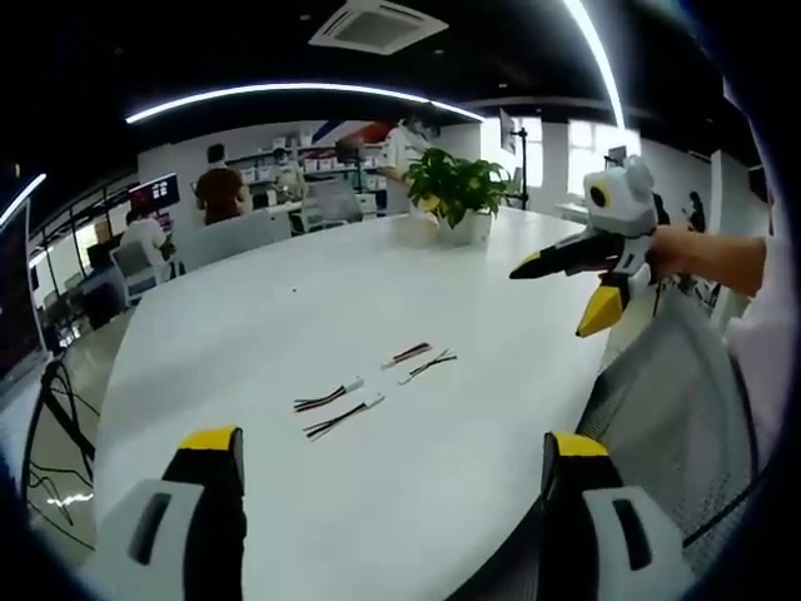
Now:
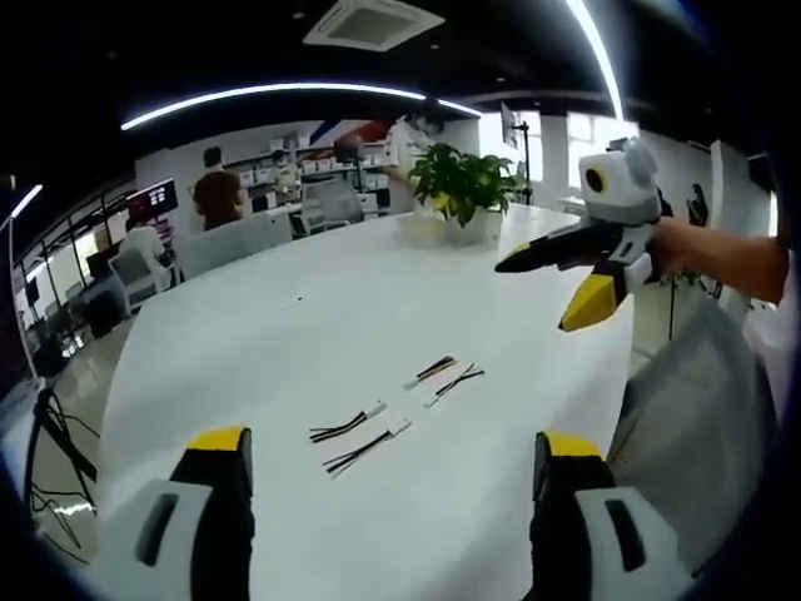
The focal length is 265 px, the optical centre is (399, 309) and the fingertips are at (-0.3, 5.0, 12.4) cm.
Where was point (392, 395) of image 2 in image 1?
[369, 373]
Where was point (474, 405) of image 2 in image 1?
[448, 385]
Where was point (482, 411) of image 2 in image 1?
[452, 390]
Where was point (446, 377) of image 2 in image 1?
[421, 360]
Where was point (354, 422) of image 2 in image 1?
[334, 395]
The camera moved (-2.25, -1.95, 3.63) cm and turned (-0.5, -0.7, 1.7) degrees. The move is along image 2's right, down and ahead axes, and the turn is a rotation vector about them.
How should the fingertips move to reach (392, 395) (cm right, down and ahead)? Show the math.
In image 1: (369, 373)
Lens distortion: small
Without the rotation = (369, 373) rotated by (0.5, 0.7, -1.7) degrees = (374, 371)
Disparity in y = 371 - 395 = -24 px
Pixels from centre = 371 - 309 = 62 px
Depth = (focal length · move down - pixels from centre · move ahead) / disparity = (265 · (-1.95) - 62 · 3.63) / (-24) = (-516.75 - 225.06) / (-24) = -741.81 / (-24) = 30.9 cm
Right of the camera ≈ -0.9 cm
Down from the camera ≈ 10.4 cm
Offset = (right, down, depth) - fingertips = (-0.9, 10.4, 30.9) - (-0.3, 5.0, 12.4) = (-0.6, 5.4, 18.5) cm
Between the fingers? no
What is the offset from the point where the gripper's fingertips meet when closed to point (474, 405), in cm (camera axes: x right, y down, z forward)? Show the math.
In image 1: (448, 385)
Lens distortion: too large to triangulate
Depth by eye ≈ 28.0 cm
Right of the camera ≈ 8.5 cm
Down from the camera ≈ 10.8 cm
Offset = (right, down, depth) - fingertips = (8.5, 10.8, 28.0) - (-0.3, 5.0, 12.4) = (8.8, 5.8, 15.6) cm
Between the fingers? no
